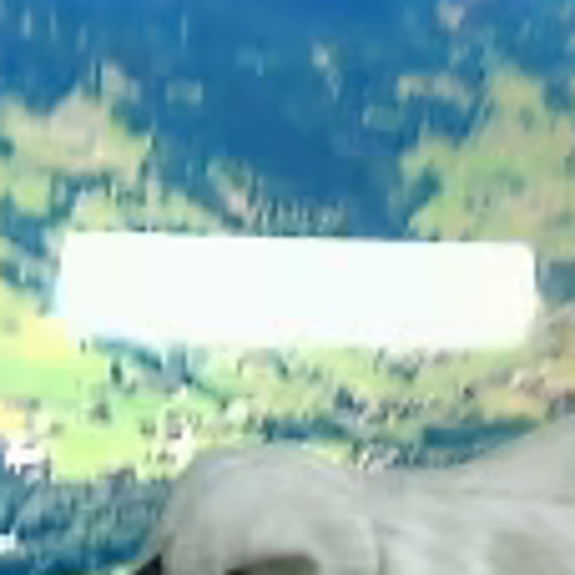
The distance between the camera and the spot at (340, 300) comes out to 51 centimeters.
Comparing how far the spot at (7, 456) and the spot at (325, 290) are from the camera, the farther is the spot at (325, 290).
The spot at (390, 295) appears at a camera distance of 52 centimeters.
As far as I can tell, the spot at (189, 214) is 51 centimeters from the camera.
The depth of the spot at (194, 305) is 49 centimeters.
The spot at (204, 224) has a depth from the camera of 51 centimeters.
